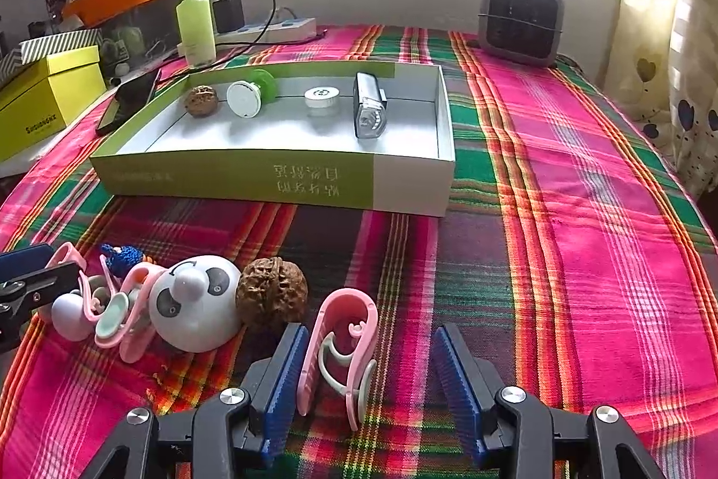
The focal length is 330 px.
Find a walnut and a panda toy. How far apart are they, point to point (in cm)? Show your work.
Walnut: at (272, 295), depth ≈ 11.7 cm
Panda toy: at (194, 303), depth ≈ 11.6 cm
Offset across the image ≈ 3.4 cm
Depth offset = 11.7 − 11.6 = 0.1 cm
Distance = √(offset across the image² + depth offset²) = √(3.4² + 0.1²) = 3.4 cm
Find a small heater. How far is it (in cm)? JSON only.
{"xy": [524, 19], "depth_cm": 32.6}
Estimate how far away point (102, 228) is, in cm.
17.3
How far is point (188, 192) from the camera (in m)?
0.178
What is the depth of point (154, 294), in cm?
11.7
